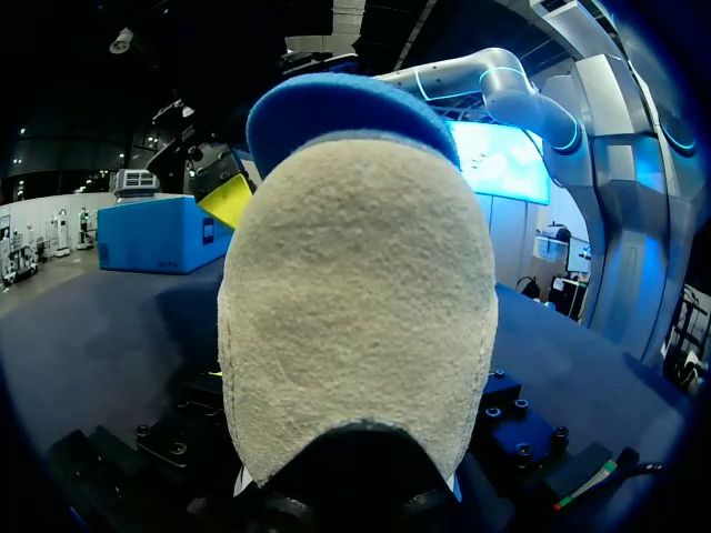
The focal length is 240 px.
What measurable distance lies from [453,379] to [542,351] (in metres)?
0.231

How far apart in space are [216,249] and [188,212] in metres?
0.154

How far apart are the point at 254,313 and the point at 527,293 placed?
2.805m

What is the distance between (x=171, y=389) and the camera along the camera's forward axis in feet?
0.349

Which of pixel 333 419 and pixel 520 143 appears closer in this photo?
pixel 333 419

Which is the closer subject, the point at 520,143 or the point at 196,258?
the point at 196,258

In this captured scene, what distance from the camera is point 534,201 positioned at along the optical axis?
4.611 ft

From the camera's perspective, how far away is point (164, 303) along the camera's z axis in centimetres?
22.5

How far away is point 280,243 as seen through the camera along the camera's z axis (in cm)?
4.5

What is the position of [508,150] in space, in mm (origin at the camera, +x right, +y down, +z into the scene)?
(1268, -996, 1430)

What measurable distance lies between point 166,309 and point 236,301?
26.1 centimetres

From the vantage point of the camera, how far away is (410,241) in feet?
0.144

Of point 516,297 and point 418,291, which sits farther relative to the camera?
point 516,297

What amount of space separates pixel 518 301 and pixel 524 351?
0.193m

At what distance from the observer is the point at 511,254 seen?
2120 mm

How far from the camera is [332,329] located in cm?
4.2

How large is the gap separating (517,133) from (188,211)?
219.2 centimetres

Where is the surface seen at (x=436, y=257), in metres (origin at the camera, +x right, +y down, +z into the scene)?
(0.016, -0.003, 0.044)

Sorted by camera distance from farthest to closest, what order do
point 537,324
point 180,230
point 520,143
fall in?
point 520,143, point 180,230, point 537,324

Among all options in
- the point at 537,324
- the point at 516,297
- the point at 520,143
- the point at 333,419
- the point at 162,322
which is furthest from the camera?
the point at 520,143

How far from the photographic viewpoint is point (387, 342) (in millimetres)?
42

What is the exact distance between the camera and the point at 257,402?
4.2cm

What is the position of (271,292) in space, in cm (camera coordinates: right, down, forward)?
(-1.6, 0.4, 4.4)
